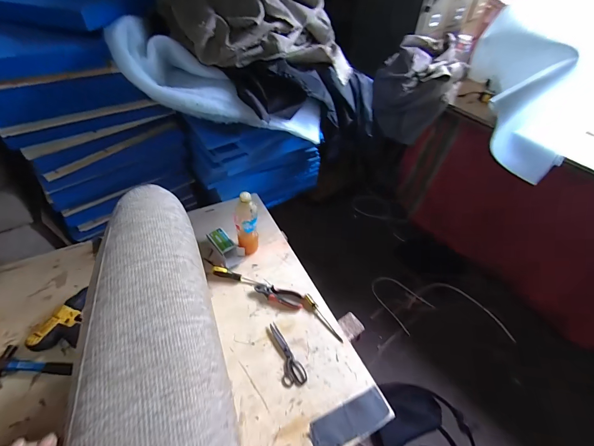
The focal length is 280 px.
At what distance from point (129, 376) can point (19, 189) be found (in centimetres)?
91.4

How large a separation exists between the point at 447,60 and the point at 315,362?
156.5 centimetres

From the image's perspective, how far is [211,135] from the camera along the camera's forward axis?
989 millimetres

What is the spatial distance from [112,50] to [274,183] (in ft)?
2.452

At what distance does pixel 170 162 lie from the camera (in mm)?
1218

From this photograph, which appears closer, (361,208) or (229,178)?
(229,178)

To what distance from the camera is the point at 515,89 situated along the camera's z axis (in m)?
1.074

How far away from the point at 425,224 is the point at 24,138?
1778 millimetres

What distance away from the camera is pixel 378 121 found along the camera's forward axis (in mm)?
1638

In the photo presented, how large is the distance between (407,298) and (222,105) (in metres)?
1.290

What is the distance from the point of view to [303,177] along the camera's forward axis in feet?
4.732

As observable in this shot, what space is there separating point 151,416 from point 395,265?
5.127 ft

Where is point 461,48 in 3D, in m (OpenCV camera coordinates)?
(1.017, -1.081, 1.761)

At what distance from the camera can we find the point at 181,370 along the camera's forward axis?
0.395m

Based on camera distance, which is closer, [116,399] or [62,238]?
[116,399]

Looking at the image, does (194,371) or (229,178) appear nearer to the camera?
(194,371)

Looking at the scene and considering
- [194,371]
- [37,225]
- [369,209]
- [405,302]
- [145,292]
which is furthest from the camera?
[369,209]

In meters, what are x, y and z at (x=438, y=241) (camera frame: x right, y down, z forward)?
(0.804, 0.106, 1.621)

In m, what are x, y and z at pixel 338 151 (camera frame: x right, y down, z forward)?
(0.280, -0.486, 1.930)

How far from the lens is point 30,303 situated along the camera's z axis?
868mm

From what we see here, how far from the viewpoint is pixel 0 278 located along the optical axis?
36.16 inches

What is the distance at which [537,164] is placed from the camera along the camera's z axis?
1139mm

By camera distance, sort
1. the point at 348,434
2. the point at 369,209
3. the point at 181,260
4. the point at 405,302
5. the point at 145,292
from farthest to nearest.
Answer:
the point at 369,209 → the point at 405,302 → the point at 348,434 → the point at 181,260 → the point at 145,292
